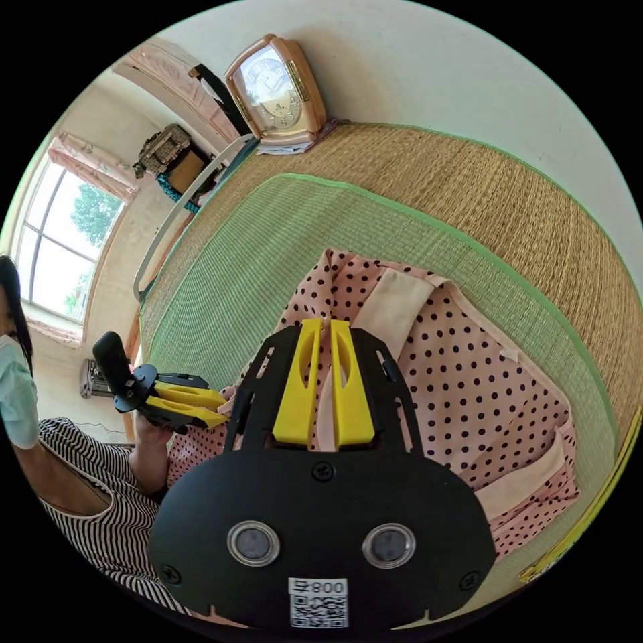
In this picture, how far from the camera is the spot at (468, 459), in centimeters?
12.4 cm
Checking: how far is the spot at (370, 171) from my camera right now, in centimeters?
24.8 cm
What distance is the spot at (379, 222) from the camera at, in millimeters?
223 mm
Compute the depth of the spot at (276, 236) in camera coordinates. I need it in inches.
12.0 in
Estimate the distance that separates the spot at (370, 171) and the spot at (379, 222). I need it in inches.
4.9 in
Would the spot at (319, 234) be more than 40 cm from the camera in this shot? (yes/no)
no
